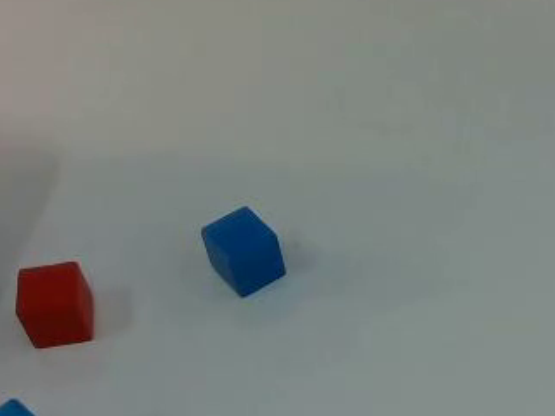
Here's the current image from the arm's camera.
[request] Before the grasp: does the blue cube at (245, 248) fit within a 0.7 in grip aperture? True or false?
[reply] false
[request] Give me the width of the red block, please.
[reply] 1.4 in
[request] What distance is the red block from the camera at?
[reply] 20.1 in
